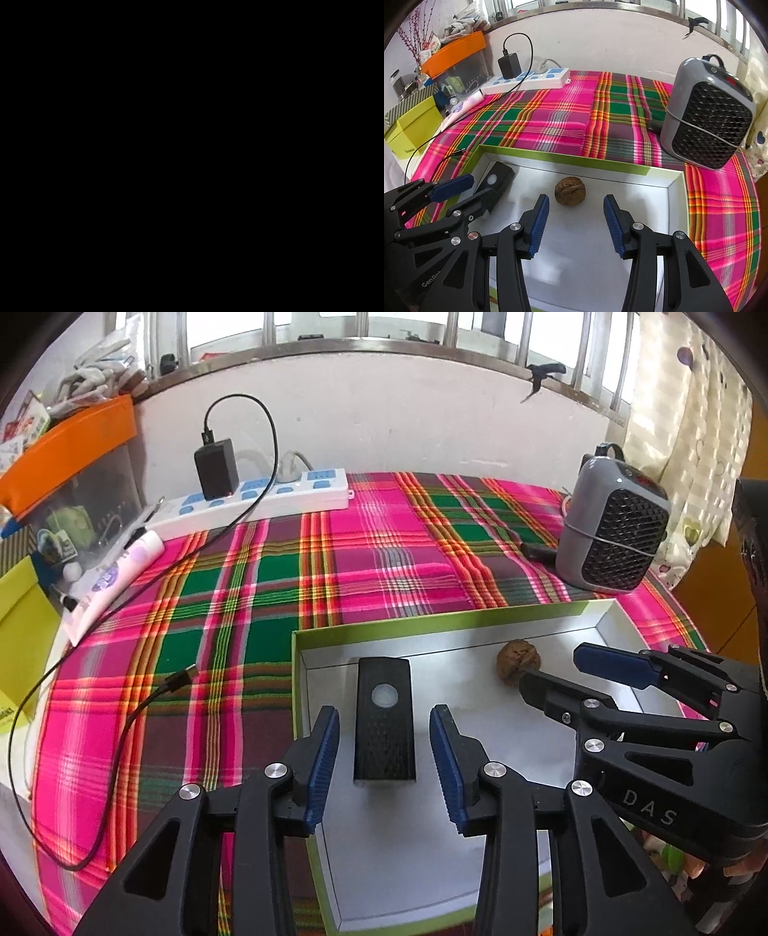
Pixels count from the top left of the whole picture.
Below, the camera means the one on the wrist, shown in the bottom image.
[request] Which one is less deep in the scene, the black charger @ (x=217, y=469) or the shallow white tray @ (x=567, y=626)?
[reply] The shallow white tray
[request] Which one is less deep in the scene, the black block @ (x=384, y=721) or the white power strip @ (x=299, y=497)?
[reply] The black block
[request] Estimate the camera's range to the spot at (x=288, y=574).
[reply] 22.8 centimetres
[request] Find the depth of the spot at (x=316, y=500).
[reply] 28.9 centimetres
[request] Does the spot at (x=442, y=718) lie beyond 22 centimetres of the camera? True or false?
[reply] False
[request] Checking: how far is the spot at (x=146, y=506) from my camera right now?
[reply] 36.0 centimetres
